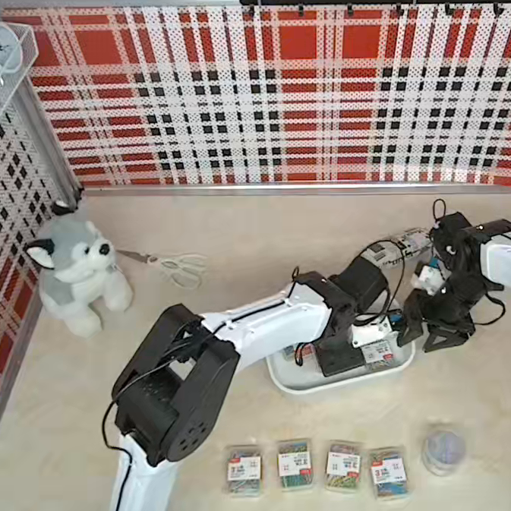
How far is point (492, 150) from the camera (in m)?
1.228
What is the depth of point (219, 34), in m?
0.995
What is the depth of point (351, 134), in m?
1.209
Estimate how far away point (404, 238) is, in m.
1.111
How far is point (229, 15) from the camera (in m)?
0.966
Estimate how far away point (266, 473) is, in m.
0.836
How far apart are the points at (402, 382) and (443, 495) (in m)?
0.186
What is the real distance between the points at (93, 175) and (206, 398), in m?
0.889
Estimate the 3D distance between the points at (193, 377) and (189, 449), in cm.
8.1
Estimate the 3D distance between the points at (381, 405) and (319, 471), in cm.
14.8
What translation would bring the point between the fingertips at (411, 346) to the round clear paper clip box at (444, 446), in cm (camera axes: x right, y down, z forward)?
3.5, 13.5, -9.2
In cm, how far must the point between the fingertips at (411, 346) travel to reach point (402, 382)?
6.5
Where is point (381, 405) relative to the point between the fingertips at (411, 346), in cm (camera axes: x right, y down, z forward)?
-5.2, 9.4, -1.8
